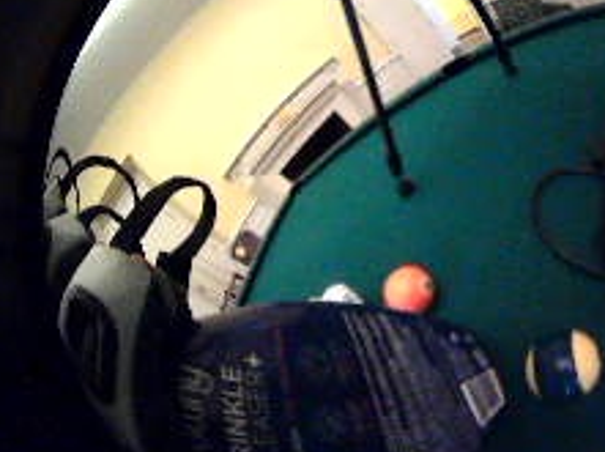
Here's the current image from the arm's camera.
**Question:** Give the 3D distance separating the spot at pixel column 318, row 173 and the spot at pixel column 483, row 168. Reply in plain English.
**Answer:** A string stretched from the spot at pixel column 318, row 173 to the spot at pixel column 483, row 168 would measure 3.4 feet.

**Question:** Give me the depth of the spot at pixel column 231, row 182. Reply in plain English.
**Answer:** Seen from the camera, the spot at pixel column 231, row 182 lies at a depth of 8.6 feet.

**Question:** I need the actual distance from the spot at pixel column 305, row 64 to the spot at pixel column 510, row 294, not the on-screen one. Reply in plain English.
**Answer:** The straight-line distance between the spot at pixel column 305, row 64 and the spot at pixel column 510, row 294 is 9.7 feet.

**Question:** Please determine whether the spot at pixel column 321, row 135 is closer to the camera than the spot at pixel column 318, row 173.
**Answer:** No.

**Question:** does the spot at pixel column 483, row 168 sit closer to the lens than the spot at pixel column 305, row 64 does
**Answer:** Yes.

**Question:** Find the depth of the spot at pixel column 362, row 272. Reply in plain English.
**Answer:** Relative to the camera, the spot at pixel column 362, row 272 sits at a depth of 1.2 feet.

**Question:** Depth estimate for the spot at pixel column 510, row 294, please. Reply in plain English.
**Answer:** The picture puts the spot at pixel column 510, row 294 at a depth of 0.4 feet.

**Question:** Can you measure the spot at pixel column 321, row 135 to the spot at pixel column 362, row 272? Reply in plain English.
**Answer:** The straight-line distance between the spot at pixel column 321, row 135 and the spot at pixel column 362, row 272 is 6.6 feet.

